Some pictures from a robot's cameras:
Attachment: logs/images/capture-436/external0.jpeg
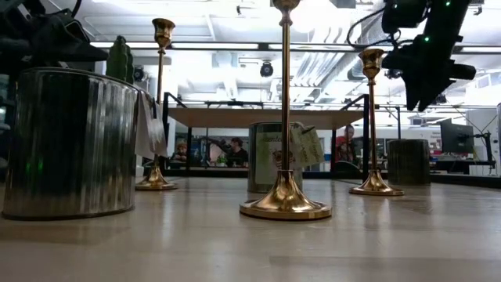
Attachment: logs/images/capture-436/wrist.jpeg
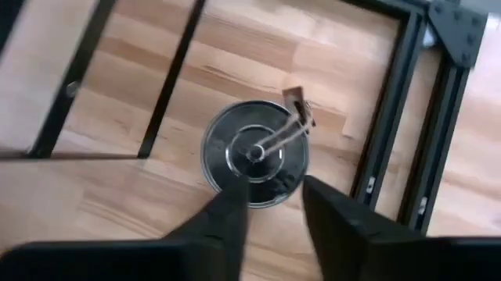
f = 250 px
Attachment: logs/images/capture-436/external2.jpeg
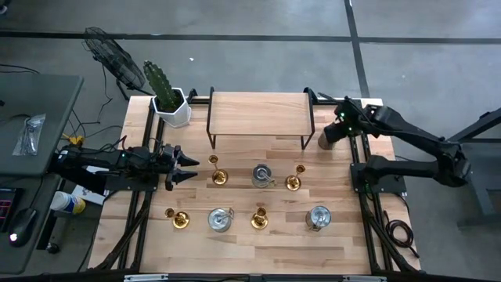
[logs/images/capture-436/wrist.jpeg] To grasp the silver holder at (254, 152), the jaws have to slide left.
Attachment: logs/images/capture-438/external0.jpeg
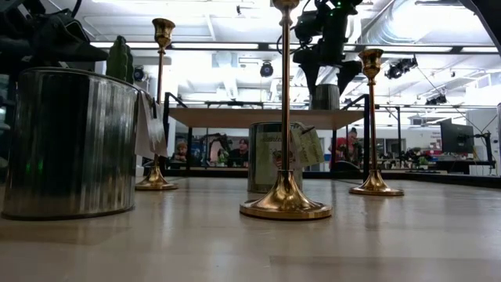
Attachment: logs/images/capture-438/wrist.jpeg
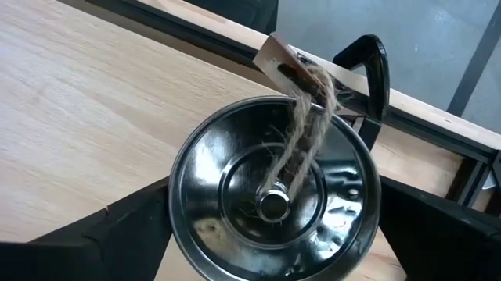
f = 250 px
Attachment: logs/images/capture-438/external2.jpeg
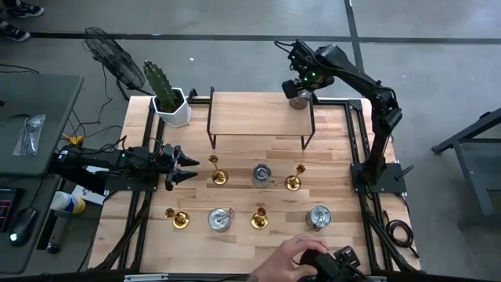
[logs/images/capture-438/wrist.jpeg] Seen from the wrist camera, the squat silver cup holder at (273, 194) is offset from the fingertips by 0.5 cm left.
